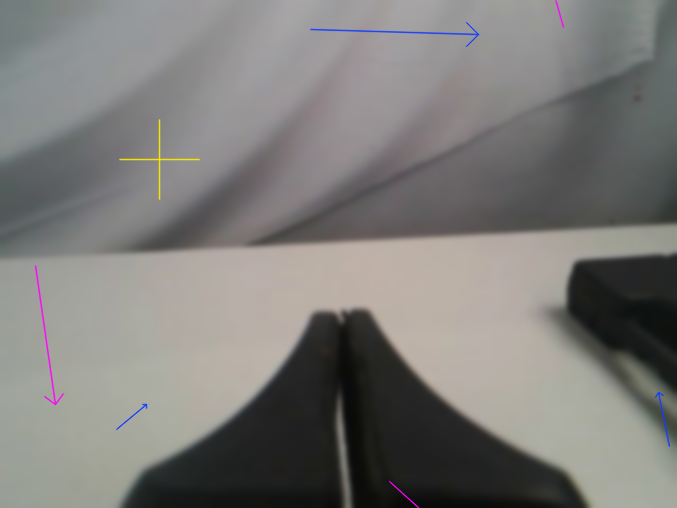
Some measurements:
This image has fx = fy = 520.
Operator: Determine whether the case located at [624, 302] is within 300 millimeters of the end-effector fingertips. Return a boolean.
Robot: false
